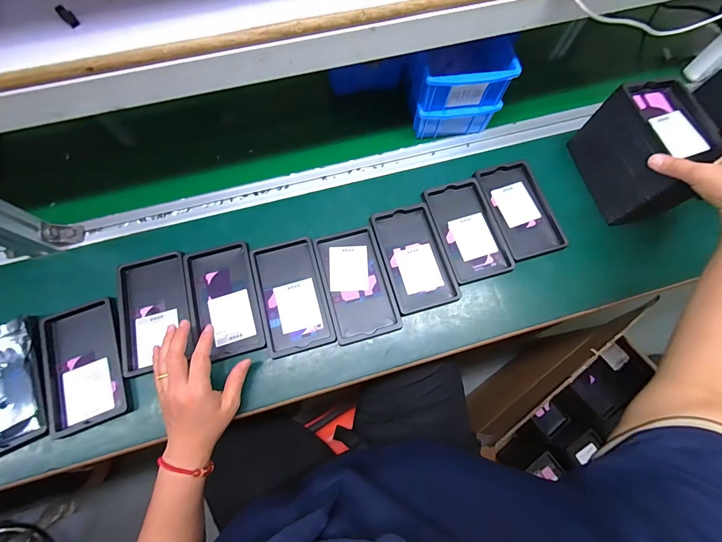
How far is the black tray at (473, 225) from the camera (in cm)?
48.9
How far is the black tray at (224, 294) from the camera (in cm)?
45.2
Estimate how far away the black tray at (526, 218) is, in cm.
50.1
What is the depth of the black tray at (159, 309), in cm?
44.2
